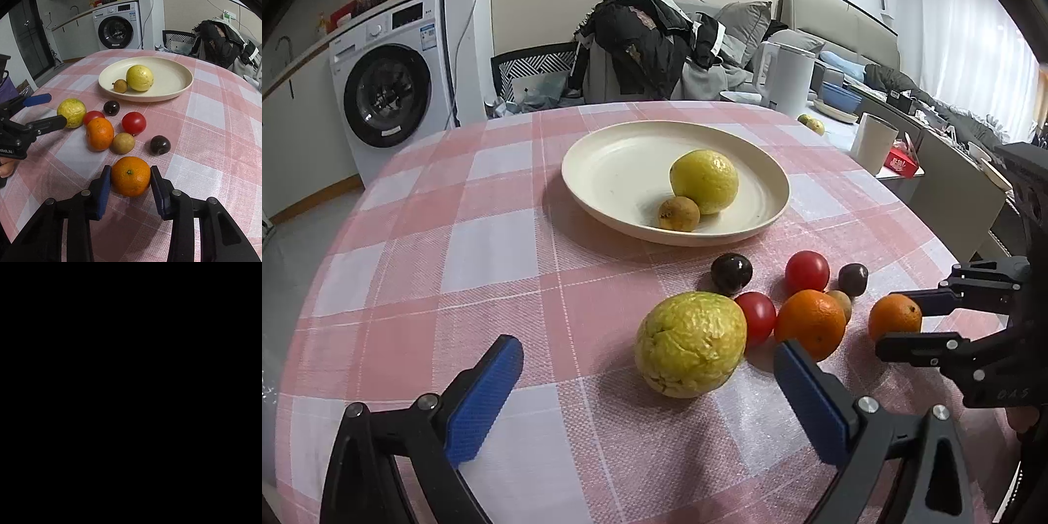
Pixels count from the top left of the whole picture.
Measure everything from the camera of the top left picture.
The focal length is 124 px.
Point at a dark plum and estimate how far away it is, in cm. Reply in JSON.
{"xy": [160, 145], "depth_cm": 12.3}
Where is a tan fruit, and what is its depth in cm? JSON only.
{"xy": [123, 143], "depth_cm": 12.8}
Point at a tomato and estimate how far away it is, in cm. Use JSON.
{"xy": [134, 123], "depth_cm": 13.9}
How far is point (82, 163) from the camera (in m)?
0.14
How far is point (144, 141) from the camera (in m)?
0.15
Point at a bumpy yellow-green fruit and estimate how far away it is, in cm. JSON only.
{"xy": [72, 113], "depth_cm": 14.9}
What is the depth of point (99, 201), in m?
0.07
